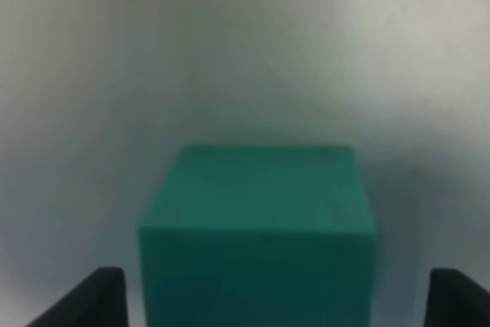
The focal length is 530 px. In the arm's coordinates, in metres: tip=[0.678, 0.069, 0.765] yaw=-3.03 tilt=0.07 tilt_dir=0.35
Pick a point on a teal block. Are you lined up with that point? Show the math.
Teal block: at (258, 234)
Going straight down, the gripper lands at: (278, 288)
Error right in the picture ≈ -0.003 m
Error up in the picture ≈ 0.026 m
Picture right, in the arm's axes = (cos(yaw), sin(yaw)) = (cos(-3.03), sin(-3.03)) = (-0.994, -0.111)
Picture up, in the arm's axes = (-sin(yaw), cos(yaw)) = (0.111, -0.994)
Move = error right × picture right + error up × picture up = -0.003 × (-0.994, -0.111) + 0.026 × (0.111, -0.994) = (0.006, -0.026) m
New position = tip + move = (0.678, 0.069) + (0.006, -0.026) = (0.684, 0.043) m
Length of the move = √(0.006² + (-0.026)²) = 0.027 m
Lined up (within 0.02 m)? 0.027 ≥ 0.02, so no
